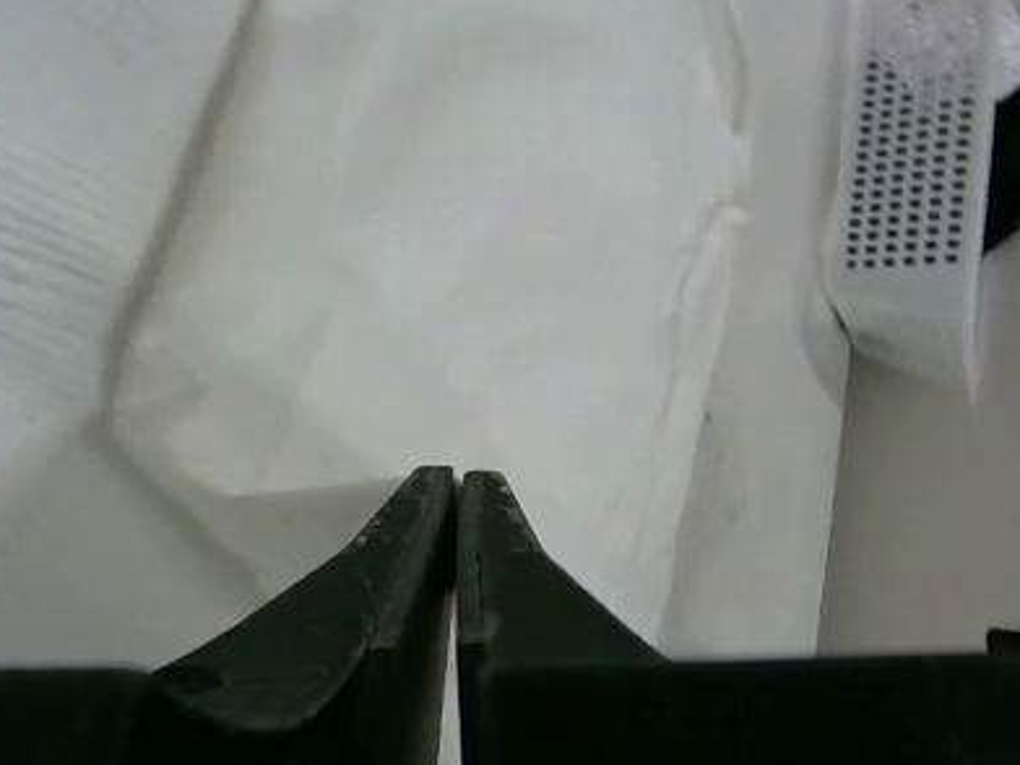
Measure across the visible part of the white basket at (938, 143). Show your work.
Physical span ~ 10.3 cm
Edges: (845, 137), (991, 147)
Span in the image = sqrt((991 - 845)**2 + (147 - 137)**2) = 146 px
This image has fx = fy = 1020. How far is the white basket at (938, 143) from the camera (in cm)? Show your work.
Distance = focal length * physical span / span in the image = 1020 * 10.3 / 146 = 72.0 cm
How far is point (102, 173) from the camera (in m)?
0.185
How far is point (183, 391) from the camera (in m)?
0.206
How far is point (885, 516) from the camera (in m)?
0.877
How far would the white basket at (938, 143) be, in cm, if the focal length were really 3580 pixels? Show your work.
Distance = focal length * physical span / span in the image = 3580 * 10.3 / 146 = 252.6 cm
